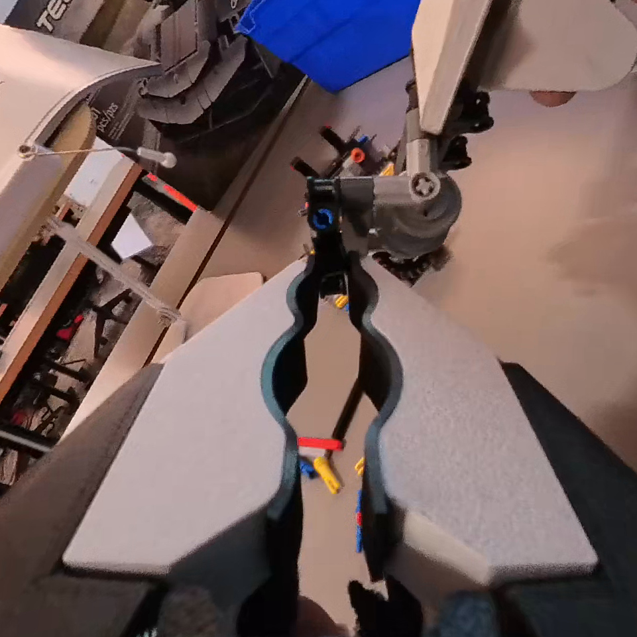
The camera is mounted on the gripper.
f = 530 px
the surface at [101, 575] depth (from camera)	6 centimetres
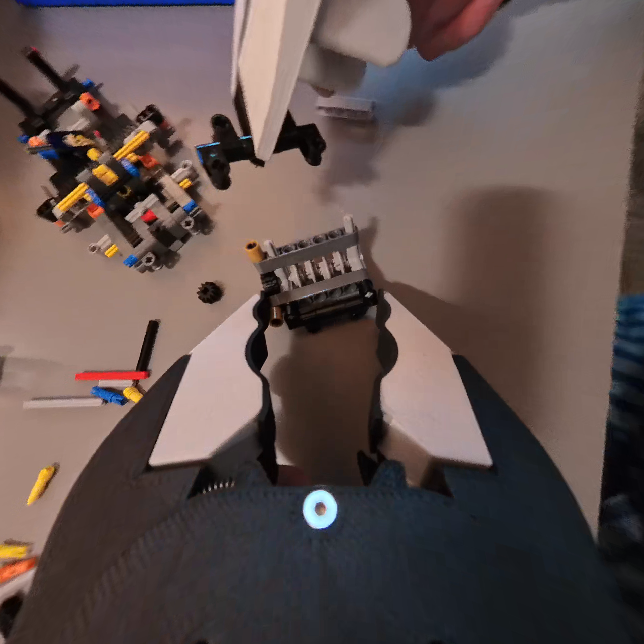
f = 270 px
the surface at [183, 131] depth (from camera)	20 centimetres
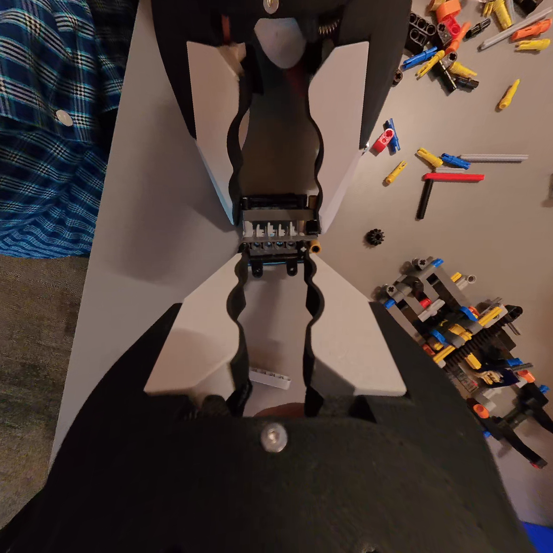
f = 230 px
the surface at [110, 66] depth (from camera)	23 centimetres
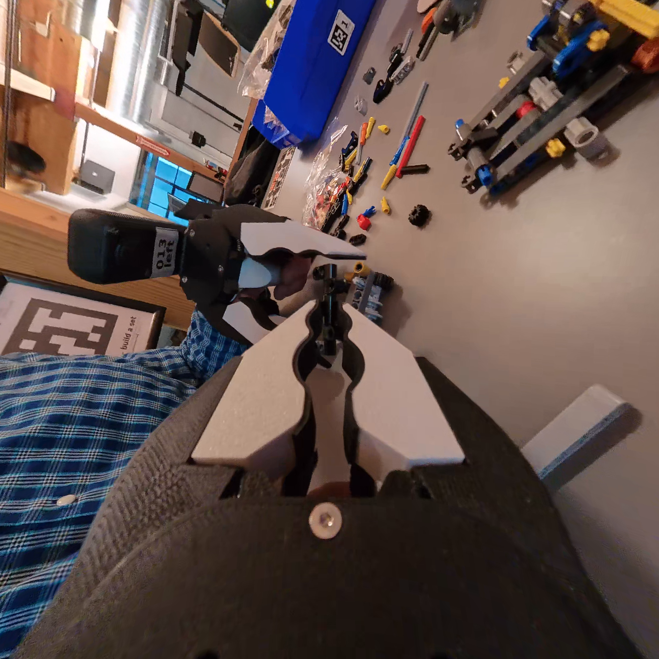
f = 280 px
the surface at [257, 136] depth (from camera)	86 centimetres
